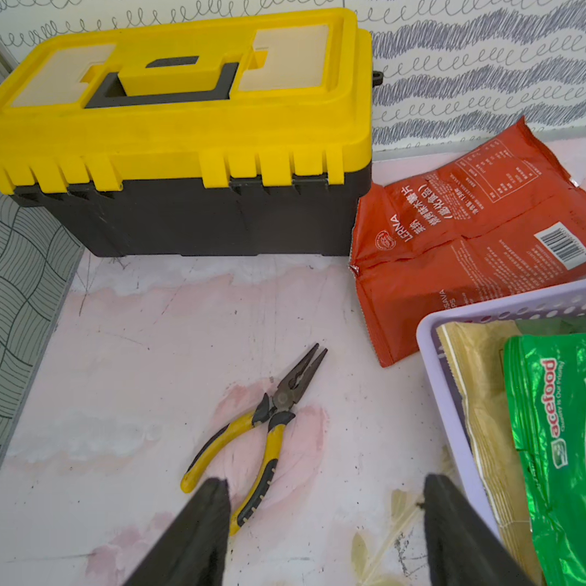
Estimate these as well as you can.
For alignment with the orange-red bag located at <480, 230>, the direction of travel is right.
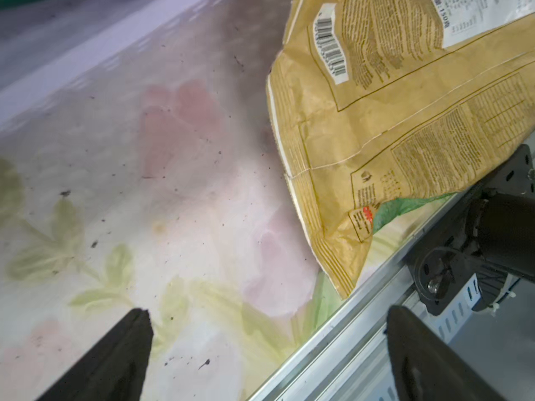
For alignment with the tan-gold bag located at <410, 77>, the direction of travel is right.
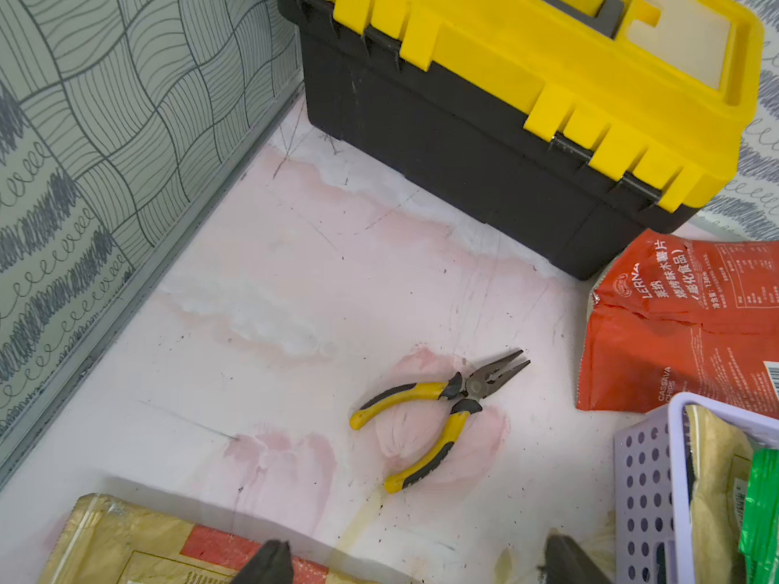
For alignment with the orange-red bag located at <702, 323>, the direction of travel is right.
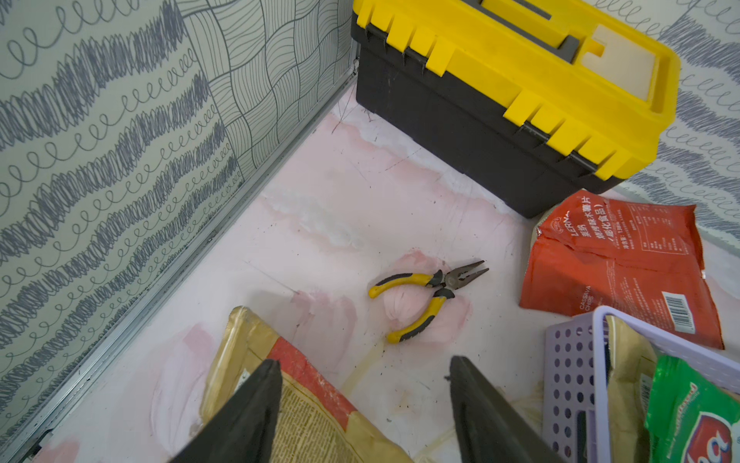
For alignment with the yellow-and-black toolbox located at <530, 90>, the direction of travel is right.
